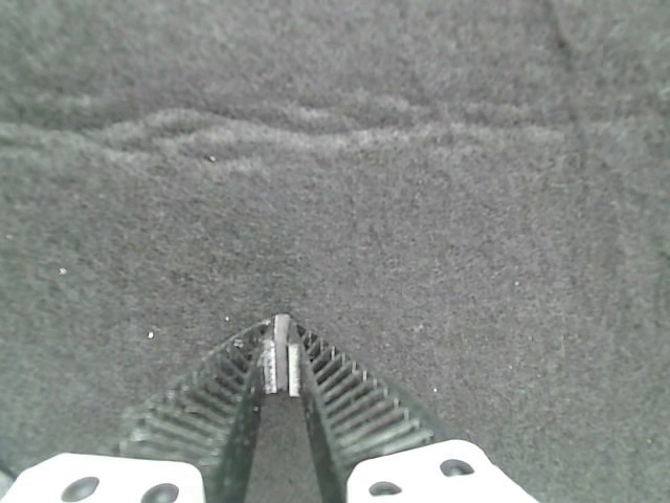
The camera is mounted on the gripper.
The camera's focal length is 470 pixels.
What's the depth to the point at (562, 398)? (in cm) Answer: 18.0 centimeters.
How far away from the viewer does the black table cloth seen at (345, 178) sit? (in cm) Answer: 14.6 centimeters.
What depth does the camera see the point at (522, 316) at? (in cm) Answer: 17.3 centimeters.
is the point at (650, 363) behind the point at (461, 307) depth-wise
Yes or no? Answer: Yes.
